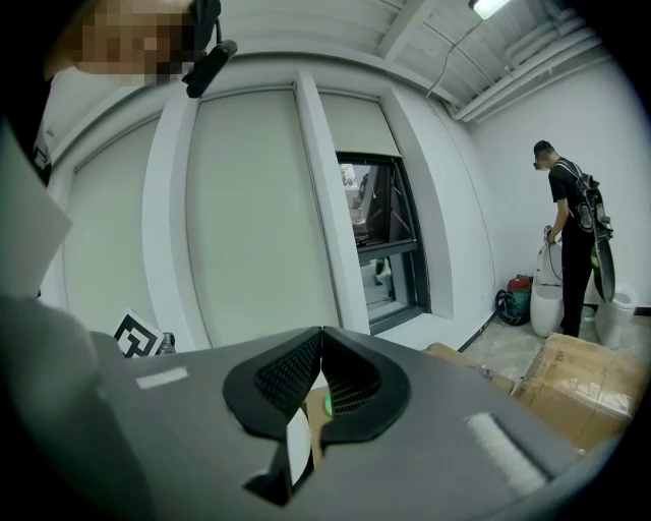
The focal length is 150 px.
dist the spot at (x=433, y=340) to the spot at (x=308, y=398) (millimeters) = 883
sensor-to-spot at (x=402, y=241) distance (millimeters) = 1180
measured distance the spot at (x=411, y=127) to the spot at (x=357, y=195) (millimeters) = 756
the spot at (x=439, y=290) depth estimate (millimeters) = 1069
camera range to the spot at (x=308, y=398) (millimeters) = 514
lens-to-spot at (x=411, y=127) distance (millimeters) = 935
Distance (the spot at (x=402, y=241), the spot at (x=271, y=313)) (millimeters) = 1103
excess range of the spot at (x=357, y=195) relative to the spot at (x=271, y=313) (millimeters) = 508
